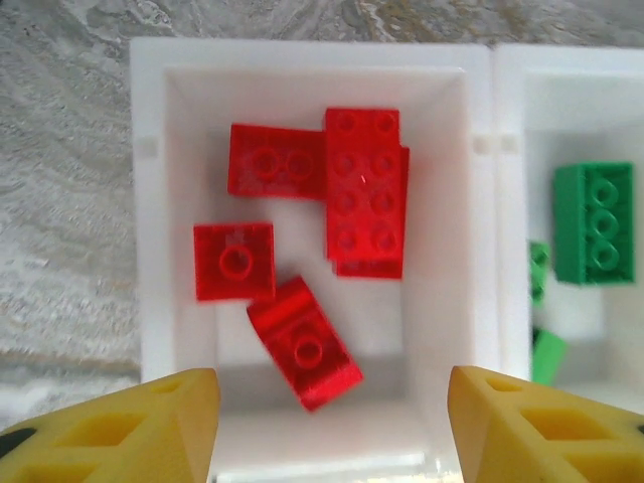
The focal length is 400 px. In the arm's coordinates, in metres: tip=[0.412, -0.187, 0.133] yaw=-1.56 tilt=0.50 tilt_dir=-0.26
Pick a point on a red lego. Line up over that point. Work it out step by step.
Red lego: pixel (298, 336)
Where the gripper would land: (303, 322)
Gap right in the picture ≈ -0.002 m
Gap up in the picture ≈ -0.006 m
Picture right, in the arm's axes = (cos(yaw), sin(yaw)) = (cos(-1.56), sin(-1.56)) = (0.011, -1.000)
Picture up, in the arm's axes = (-sin(yaw), cos(yaw)) = (1.000, 0.011)
Move = gap right · picture right + gap up · picture up = -0.002 · (0.011, -1.000) + (-0.006) · (1.000, 0.011) = (-0.006, 0.002) m
Goal = tip + move = (0.412, -0.187) + (-0.006, 0.002) = (0.406, -0.185) m
Distance to move = √((-0.006)² + 0.002²) = 0.006 m
Lined up before the move (within 0.02 m)? 0.006 < 0.02, so yes
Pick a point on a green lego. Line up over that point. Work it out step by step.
Green lego: pixel (539, 251)
Where the gripper would land: (303, 322)
Gap right in the picture ≈ 0.113 m
Gap up in the picture ≈ 0.034 m
Picture right, in the arm's axes = (cos(yaw), sin(yaw)) = (cos(-1.56), sin(-1.56)) = (0.011, -1.000)
Picture up, in the arm's axes = (-sin(yaw), cos(yaw)) = (1.000, 0.011)
Move = gap right · picture right + gap up · picture up = 0.113 · (0.011, -1.000) + 0.034 · (1.000, 0.011) = (0.035, -0.113) m
Goal = tip + move = (0.412, -0.187) + (0.035, -0.113) = (0.447, -0.300) m
Distance to move = √(0.035² + (-0.113)²) = 0.118 m
Lined up before the move (within 0.02 m)? 0.118 ≥ 0.02, so no
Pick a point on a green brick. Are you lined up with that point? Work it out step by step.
Green brick: pixel (594, 191)
Where the gripper would land: (303, 322)
Gap right in the picture ≈ 0.150 m
Gap up in the picture ≈ 0.064 m
Picture right, in the arm's axes = (cos(yaw), sin(yaw)) = (cos(-1.56), sin(-1.56)) = (0.011, -1.000)
Picture up, in the arm's axes = (-sin(yaw), cos(yaw)) = (1.000, 0.011)
Move = gap right · picture right + gap up · picture up = 0.150 · (0.011, -1.000) + 0.064 · (1.000, 0.011) = (0.066, -0.149) m
Goal = tip + move = (0.412, -0.187) + (0.066, -0.149) = (0.478, -0.336) m
Distance to move = √(0.066² + (-0.149)²) = 0.163 m
Lined up (within 0.02 m)? 0.163 ≥ 0.02, so no
